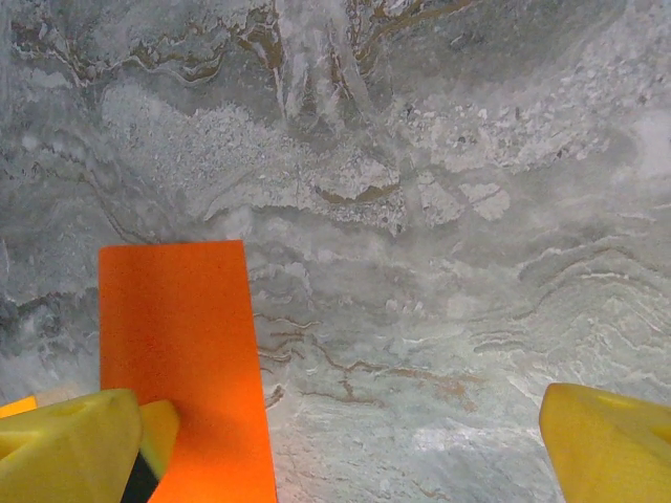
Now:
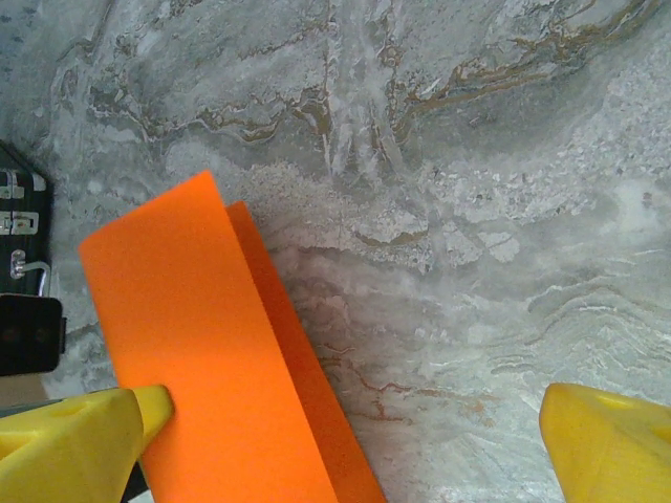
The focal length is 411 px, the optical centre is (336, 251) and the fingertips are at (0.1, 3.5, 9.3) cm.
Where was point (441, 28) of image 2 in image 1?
out of view
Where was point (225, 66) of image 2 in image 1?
out of view
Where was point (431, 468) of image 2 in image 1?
[405, 454]
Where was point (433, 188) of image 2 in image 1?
[405, 130]
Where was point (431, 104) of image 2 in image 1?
[402, 21]
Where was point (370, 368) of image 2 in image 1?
[336, 344]
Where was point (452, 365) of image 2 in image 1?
[428, 342]
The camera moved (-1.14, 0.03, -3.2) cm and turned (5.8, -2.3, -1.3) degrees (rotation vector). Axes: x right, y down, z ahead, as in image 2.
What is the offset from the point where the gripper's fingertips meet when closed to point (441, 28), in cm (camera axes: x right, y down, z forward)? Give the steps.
Match in image 1: out of view, so can't triangulate
Depth by eye: about 17.6 cm
Right of the camera: about 4.5 cm
Down from the camera: about -9.7 cm
Offset = (right, down, depth) - fingertips = (4.5, -9.7, 17.6) - (0.1, 3.5, 9.3) = (4.4, -13.2, 8.3) cm
Would the fingertips close on that exact spot? no
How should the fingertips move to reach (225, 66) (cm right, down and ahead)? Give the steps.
Match in image 1: out of view, so can't triangulate
Depth by eye: about 26.8 cm
Right of the camera: about -7.3 cm
Down from the camera: about -12.2 cm
Offset = (right, down, depth) - fingertips = (-7.3, -12.2, 26.8) - (0.1, 3.5, 9.3) = (-7.4, -15.7, 17.5) cm
Would the fingertips close on that exact spot? no
